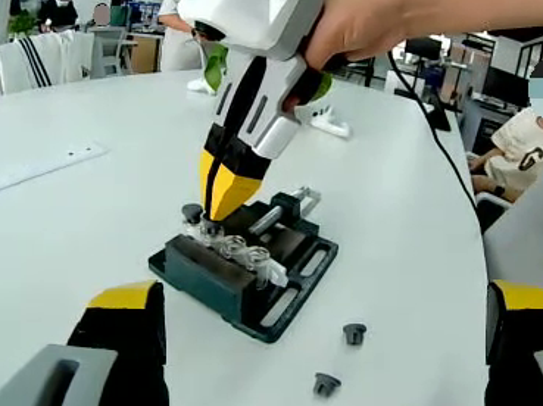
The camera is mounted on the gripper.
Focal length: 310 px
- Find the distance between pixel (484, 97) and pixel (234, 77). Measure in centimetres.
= 336.6
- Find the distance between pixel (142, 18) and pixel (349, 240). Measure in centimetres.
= 640.8
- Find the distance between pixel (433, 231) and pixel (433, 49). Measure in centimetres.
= 411.9
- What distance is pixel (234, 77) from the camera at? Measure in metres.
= 0.214
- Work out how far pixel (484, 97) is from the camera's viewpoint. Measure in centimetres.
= 254.2
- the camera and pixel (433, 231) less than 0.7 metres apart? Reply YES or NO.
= YES.
